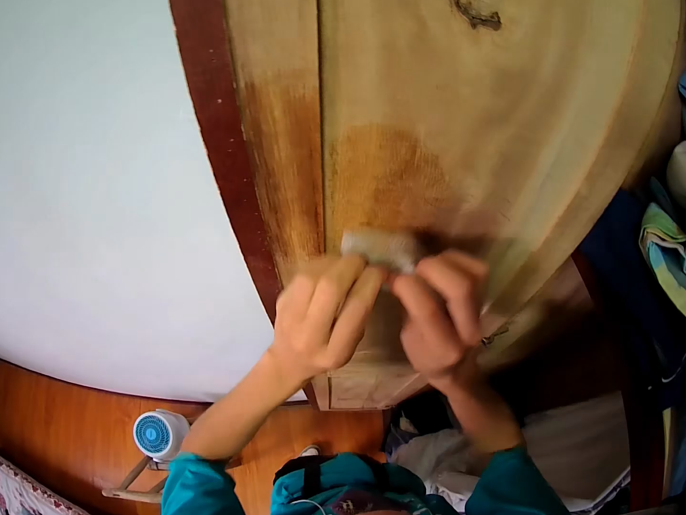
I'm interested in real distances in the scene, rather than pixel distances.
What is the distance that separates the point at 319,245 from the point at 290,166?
8.4 cm

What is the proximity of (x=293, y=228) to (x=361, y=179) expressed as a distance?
0.070 meters

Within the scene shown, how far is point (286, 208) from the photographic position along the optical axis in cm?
21.7

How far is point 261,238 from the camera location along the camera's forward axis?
24.2cm

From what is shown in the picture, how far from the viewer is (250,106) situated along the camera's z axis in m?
0.147

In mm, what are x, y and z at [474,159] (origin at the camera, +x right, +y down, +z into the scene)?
(95, -68, 187)

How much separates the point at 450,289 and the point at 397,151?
4.00 inches

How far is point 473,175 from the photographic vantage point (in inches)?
7.81

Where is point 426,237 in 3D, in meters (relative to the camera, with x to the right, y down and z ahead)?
(0.077, -0.018, 0.262)

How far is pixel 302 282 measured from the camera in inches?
7.83

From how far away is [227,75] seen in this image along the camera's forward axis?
127 millimetres

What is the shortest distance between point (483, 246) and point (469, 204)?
66 mm

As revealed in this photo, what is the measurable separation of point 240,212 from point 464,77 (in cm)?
18.5

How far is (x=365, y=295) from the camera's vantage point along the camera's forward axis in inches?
7.96

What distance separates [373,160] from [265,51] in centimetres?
10.1

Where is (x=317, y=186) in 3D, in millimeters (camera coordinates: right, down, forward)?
(-18, -49, 199)

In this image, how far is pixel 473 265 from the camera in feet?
0.658

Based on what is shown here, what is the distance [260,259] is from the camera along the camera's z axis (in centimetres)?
26.7
